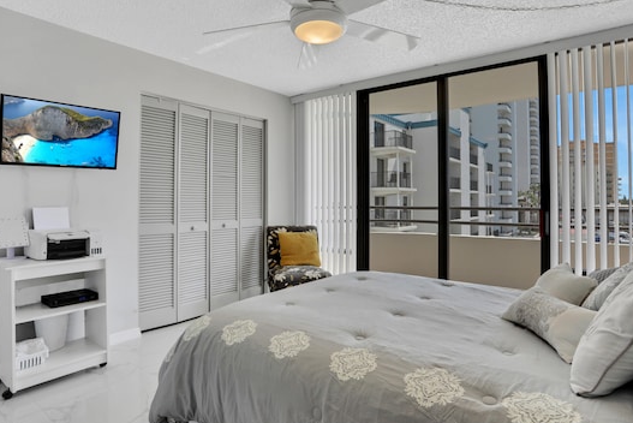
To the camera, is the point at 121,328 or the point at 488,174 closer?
the point at 121,328

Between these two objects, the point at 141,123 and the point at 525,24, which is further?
the point at 141,123

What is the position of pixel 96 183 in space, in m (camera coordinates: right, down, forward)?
(-1.80, -0.23, 3.16)

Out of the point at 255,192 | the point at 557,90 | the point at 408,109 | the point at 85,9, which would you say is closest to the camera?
the point at 85,9

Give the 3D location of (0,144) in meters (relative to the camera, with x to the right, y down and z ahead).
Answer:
(-2.11, -0.45, 2.56)

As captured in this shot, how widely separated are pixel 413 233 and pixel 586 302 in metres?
3.95

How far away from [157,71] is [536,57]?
11.1 feet

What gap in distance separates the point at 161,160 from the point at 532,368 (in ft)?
11.2

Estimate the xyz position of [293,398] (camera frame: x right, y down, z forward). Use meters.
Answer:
(-0.08, 0.61, 1.30)

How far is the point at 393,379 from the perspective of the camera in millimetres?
1205

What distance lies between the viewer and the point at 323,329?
59.8 inches

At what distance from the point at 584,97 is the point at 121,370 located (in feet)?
13.5

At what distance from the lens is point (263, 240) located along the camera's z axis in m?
4.70

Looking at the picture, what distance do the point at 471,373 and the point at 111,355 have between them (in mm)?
2853

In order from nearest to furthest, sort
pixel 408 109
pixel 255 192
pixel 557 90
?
pixel 557 90 < pixel 255 192 < pixel 408 109

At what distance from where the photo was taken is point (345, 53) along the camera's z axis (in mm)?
3494

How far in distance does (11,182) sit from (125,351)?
59.9 inches

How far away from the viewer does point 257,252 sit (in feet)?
15.3

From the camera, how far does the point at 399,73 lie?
411 centimetres

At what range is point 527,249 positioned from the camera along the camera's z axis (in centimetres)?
471

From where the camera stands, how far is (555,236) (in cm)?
331

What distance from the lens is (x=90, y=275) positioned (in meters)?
2.98

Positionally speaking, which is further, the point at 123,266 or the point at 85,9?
the point at 123,266
